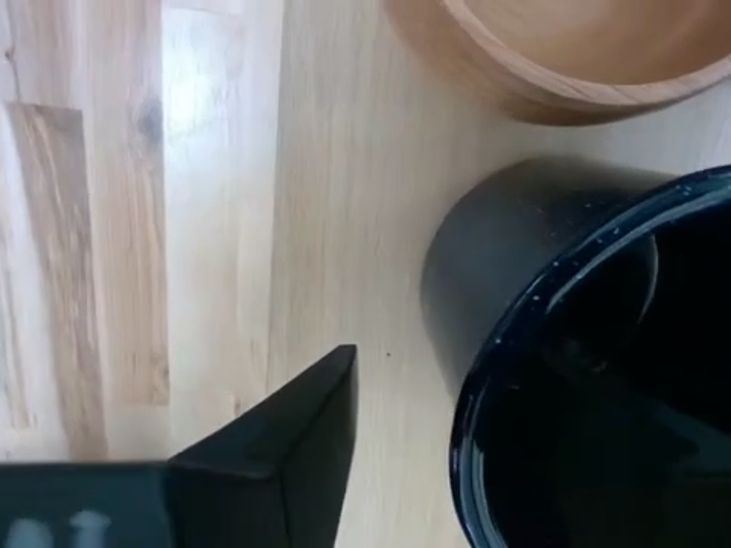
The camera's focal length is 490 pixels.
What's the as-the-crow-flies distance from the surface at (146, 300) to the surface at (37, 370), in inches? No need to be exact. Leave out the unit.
4
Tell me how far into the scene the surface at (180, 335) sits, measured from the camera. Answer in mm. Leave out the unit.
331
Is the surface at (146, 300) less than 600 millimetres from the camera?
Yes.
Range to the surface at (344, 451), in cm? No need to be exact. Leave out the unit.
9
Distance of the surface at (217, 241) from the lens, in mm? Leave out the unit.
312
